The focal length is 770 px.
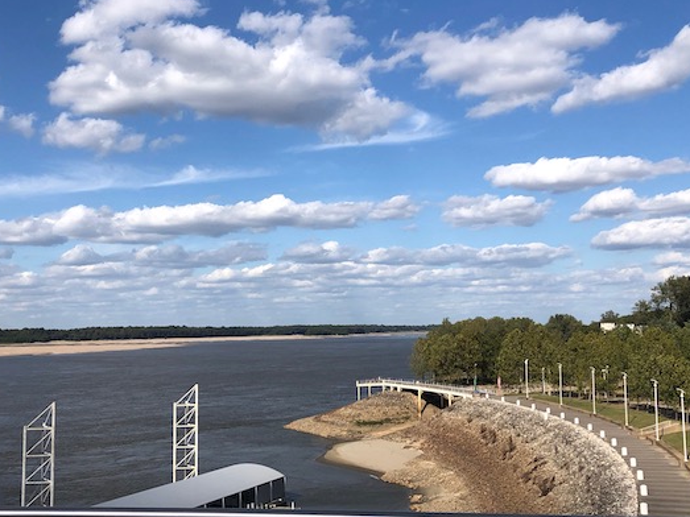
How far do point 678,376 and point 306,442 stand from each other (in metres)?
31.1

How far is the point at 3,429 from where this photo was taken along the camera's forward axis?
67.5 meters

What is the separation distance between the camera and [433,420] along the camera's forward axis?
78.1m

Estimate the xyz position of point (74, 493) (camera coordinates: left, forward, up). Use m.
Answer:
(15.12, 42.51, -13.15)

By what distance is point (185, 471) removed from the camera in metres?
46.0

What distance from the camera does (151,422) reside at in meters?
73.7

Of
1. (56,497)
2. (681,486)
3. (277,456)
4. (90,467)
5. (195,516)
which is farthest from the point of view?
(277,456)

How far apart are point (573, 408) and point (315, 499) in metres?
31.4

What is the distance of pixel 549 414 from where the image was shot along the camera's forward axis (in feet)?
193

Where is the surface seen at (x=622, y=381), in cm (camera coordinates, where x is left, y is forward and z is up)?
(-2425, 6925, -1081)

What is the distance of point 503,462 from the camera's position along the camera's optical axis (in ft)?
179

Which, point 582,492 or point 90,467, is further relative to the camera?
point 90,467

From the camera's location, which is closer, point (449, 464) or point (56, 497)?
point (56, 497)

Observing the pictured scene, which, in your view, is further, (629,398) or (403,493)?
(629,398)

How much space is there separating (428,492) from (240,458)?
1546 cm

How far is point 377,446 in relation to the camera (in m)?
68.4

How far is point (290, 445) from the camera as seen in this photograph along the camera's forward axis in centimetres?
6694

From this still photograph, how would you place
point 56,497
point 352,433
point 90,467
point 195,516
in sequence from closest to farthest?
point 195,516 → point 56,497 → point 90,467 → point 352,433

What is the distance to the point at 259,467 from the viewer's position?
136 ft

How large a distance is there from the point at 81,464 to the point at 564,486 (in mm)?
31164

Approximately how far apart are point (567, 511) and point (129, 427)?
4443cm

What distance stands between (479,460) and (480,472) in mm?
4096

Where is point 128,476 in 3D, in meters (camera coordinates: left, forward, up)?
(13.51, 47.61, -13.60)
